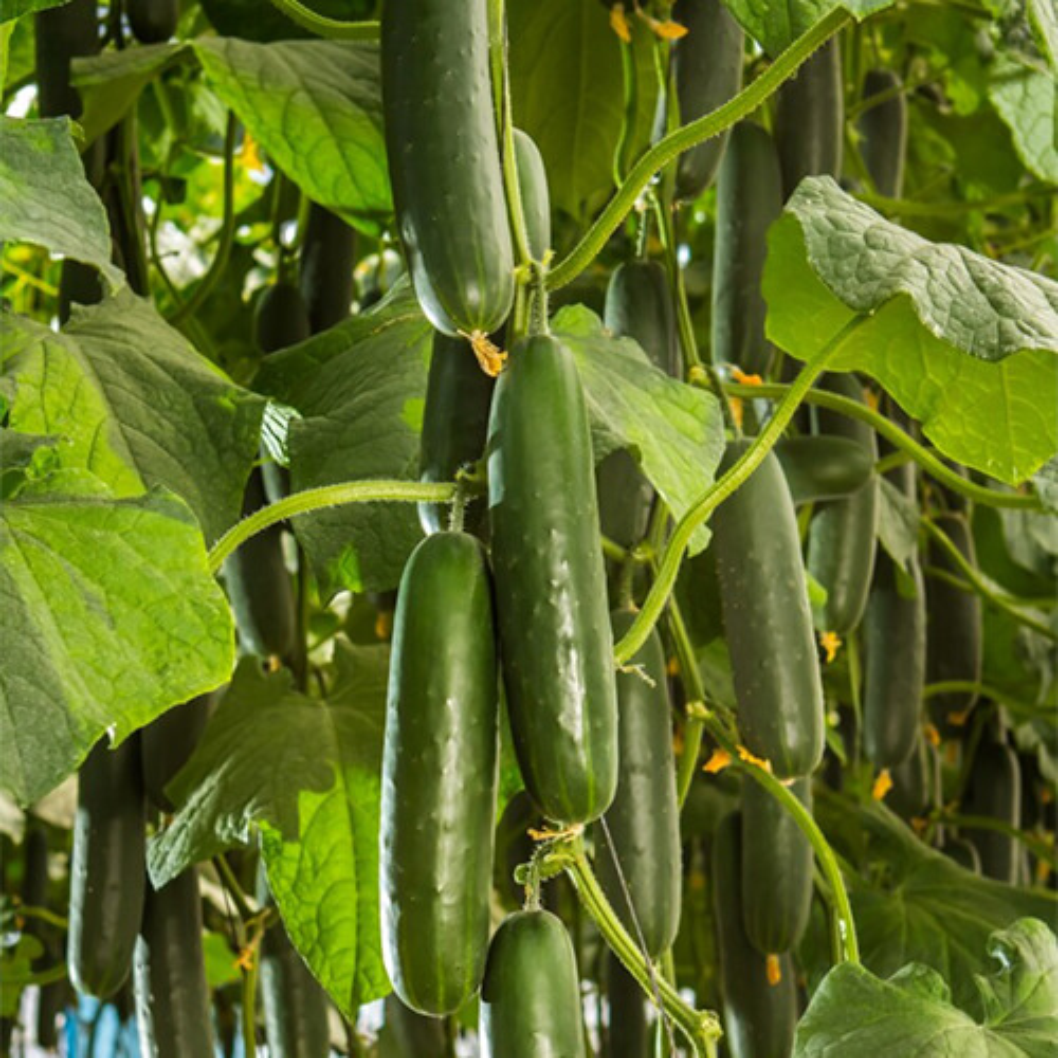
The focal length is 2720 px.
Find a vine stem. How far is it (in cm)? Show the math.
Location: (690, 140)
Edge pixels: (549, 274), (841, 9)
Size in the image = sqrt((841 - 549)^2 + (274 - 9)^2) = 394 px
True size ≈ 14.2 cm
Distance = focal length * true size / size in the image = 2720 * 14.2 / 394 = 98.0 cm
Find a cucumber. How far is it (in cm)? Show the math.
Location: (553, 582)
Edge pixels: (532, 337), (574, 819)
Size in the image = sqrt((574 - 532)^2 + (819 - 337)^2) = 484 px
True size ≈ 15.8 cm
Distance = focal length * true size / size in the image = 2720 * 15.8 / 484 = 88.8 cm
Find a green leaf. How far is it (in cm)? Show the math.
Location: (297, 811)
Edge pixels: (254, 663), (348, 1014)
Size in the image = sqrt((348 - 254)^2 + (1014 - 663)^2) = 363 px
True size ≈ 15.4 cm
Distance = focal length * true size / size in the image = 2720 * 15.4 / 363 = 115.4 cm
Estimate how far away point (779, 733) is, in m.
1.07
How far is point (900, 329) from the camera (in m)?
1.12
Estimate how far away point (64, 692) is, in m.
0.90
